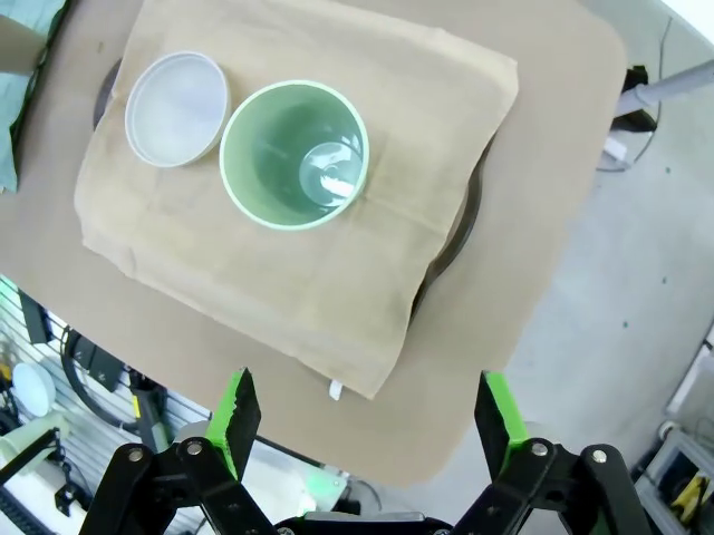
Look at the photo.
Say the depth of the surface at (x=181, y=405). The camera is 0.612 meters from the surface at (x=181, y=405).
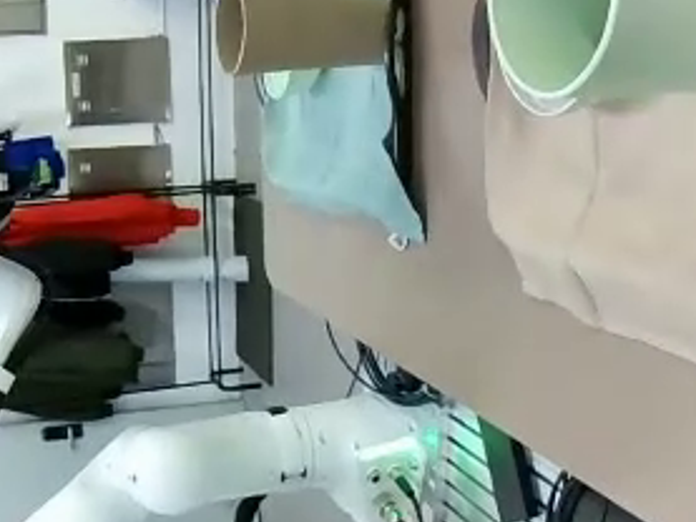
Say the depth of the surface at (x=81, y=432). The camera is 4.659 meters from the surface at (x=81, y=432).
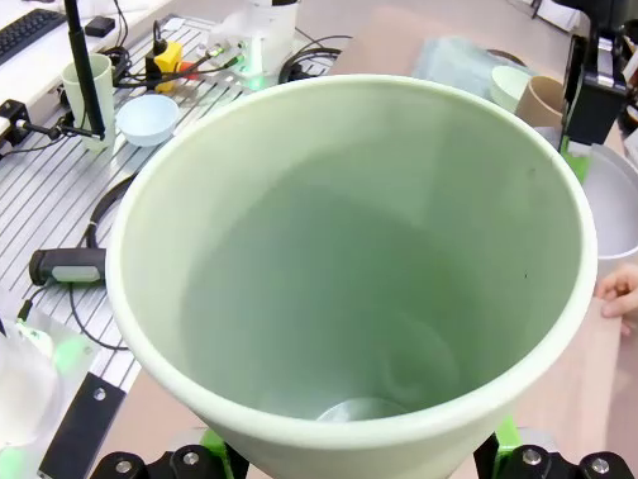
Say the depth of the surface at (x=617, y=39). The camera is 0.210 meters from the surface at (x=617, y=39).
